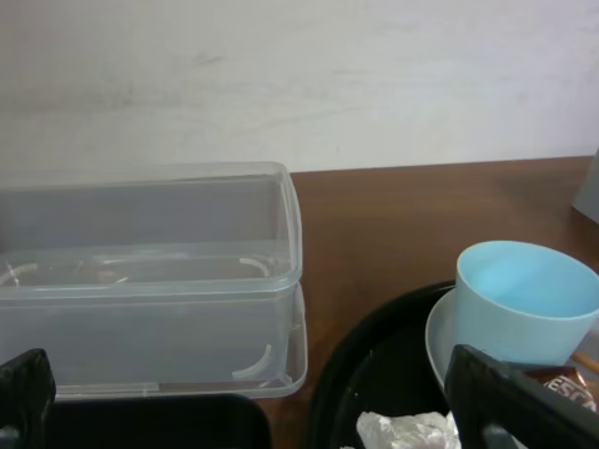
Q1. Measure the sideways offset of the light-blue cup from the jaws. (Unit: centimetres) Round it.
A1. right 18

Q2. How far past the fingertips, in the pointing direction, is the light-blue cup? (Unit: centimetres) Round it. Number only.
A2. 14

